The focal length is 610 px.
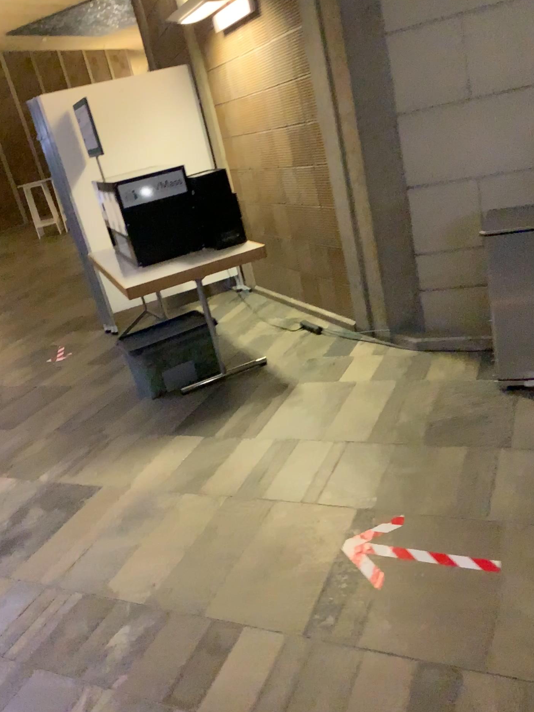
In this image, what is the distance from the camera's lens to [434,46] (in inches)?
121

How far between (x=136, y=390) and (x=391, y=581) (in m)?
2.26

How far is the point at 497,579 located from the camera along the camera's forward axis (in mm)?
1831

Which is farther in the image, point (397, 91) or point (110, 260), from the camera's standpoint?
point (110, 260)

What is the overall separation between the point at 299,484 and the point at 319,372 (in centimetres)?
112

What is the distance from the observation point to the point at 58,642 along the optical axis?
1.99 metres

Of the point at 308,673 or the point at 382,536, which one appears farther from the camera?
the point at 382,536

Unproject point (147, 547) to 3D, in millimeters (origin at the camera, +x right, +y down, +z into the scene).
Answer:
(-460, 740, 2352)

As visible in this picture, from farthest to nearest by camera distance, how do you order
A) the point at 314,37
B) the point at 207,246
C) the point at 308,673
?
the point at 207,246, the point at 314,37, the point at 308,673

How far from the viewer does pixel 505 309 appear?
9.20 ft

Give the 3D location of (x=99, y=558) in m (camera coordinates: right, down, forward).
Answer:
(-0.65, 0.78, 2.35)

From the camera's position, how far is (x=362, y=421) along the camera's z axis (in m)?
2.90

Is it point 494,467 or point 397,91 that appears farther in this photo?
point 397,91

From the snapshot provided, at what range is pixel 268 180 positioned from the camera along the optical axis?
432 cm

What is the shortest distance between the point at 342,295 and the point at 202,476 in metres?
1.73

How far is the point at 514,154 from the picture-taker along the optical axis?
123 inches

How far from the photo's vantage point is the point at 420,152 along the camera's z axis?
330 centimetres

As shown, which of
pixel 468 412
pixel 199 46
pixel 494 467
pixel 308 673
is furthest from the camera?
pixel 199 46

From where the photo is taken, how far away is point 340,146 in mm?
3347

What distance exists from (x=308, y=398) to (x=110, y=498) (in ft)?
3.73

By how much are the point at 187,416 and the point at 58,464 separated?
72cm

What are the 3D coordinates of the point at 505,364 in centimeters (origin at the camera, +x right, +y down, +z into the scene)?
(114, 4, 288)

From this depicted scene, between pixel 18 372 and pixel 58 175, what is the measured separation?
1640mm
